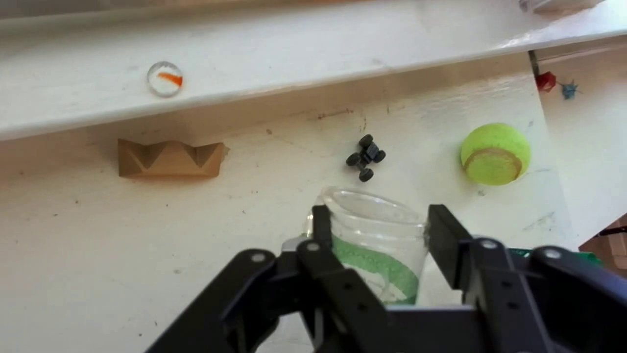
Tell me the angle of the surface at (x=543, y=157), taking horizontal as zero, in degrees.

0

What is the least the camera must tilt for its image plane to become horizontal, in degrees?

27

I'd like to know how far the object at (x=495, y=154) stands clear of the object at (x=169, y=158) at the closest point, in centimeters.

23.6

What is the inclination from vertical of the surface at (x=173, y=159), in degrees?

86

